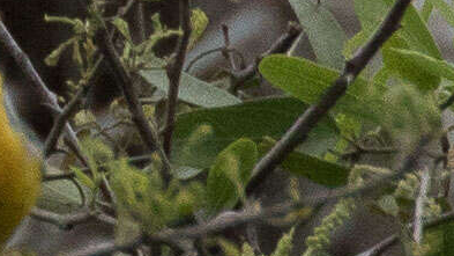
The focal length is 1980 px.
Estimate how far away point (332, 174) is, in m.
0.416
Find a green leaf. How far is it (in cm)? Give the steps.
Location: (236, 125)
Opposite edges: (175, 139), (328, 119)
Size in the image = sqrt((328 - 175)**2 + (139 - 119)**2) = 154 px
Real size ~ 3.3 cm
Depth = focal length * real size / size in the image = 1980 * 3.3 / 154 = 42.4 cm
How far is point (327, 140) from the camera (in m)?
0.419
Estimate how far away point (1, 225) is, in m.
0.364
